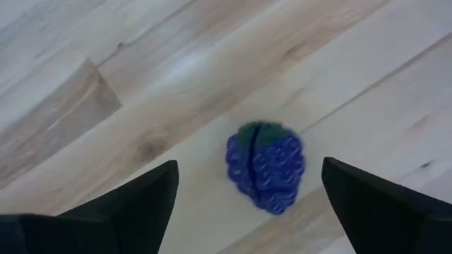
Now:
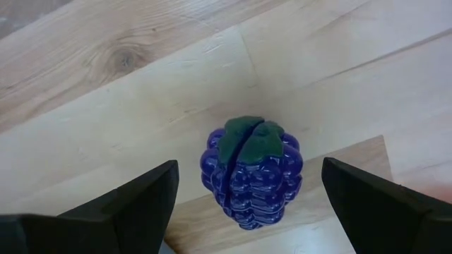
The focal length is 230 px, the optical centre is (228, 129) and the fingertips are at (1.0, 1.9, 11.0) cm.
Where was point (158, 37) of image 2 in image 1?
[171, 130]
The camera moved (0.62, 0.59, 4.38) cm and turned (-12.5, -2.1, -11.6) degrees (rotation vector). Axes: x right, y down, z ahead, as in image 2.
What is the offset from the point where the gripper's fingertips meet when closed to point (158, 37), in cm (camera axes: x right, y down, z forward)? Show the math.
In image 1: (171, 130)
Lens distortion: small
Without the rotation = (171, 130) rotated by (12.5, 2.1, 11.6) degrees = (184, 69)
Disparity in y = 69 - 37 = 32 px
Pixels from centre = 69 - 129 = -60 px
Depth = (focal length * move down - pixels from centre * move ahead) / disparity = (230 * 0.59 - (-60) * 4.38) / 32 = (135.7 - (-262.8)) / 32 = 398.5 / 32 = 12.5 cm
Right of the camera = (x - centre x) * depth / focal length = (158 - 228) * 12.5 / 230 = -3.8 cm
Down from the camera = (y - centre y) * depth / focal length = (37 - 129) * 12.5 / 230 = -5.0 cm
From the fingertips = (right, down, depth) - fingertips = (-3.8, -5.0, 12.5) - (1.0, 1.9, 11.0) = (-4.8, -6.9, 1.5) cm
Between the fingers? no
